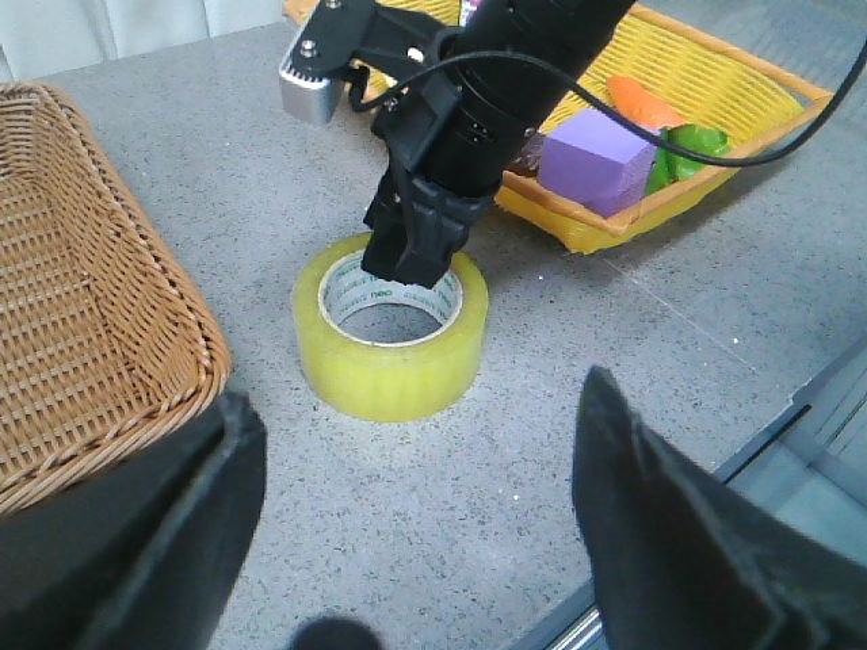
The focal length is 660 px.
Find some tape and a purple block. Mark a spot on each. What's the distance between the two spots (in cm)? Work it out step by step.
Tape: pixel (408, 379), depth ≈ 34.9 cm
Purple block: pixel (598, 165), depth ≈ 43.6 cm
Offset across the image ≈ 17.7 cm
Depth offset = 43.6 - 34.9 = 8.7 cm
Distance = √(offset across the image² + depth offset²) = √(17.7² + 8.7²) = 19.7 cm
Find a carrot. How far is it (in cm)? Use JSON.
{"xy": [633, 100], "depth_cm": 57.0}
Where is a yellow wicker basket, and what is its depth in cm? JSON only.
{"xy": [721, 87], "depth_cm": 57.8}
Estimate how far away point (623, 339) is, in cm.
42.4
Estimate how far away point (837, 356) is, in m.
0.422
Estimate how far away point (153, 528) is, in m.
0.076
